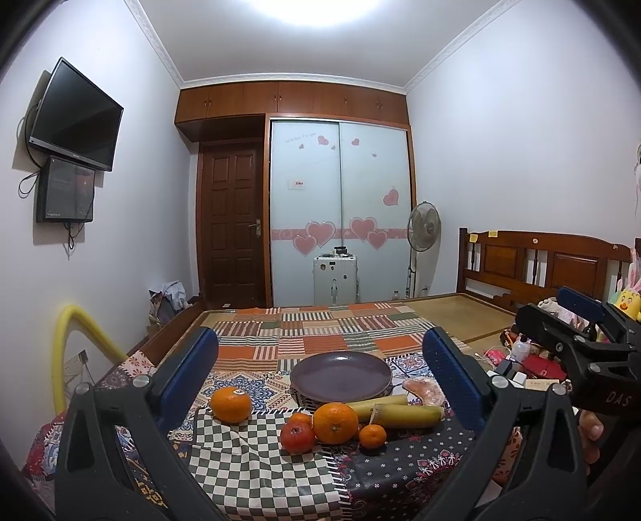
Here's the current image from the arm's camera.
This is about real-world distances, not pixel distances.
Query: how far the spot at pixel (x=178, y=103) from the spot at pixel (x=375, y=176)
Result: 2.31m
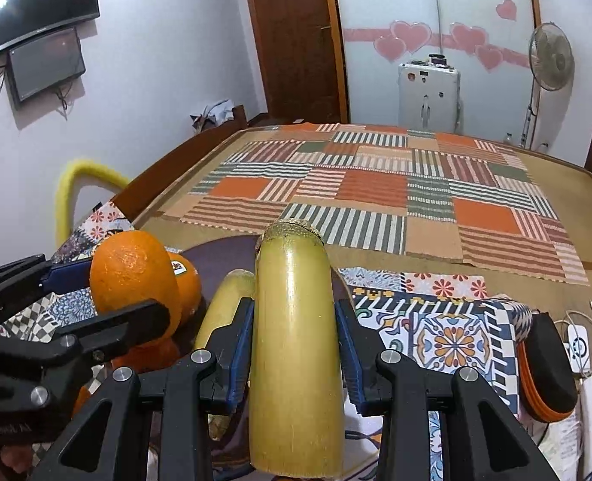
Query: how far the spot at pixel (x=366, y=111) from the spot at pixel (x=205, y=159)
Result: 1.33m
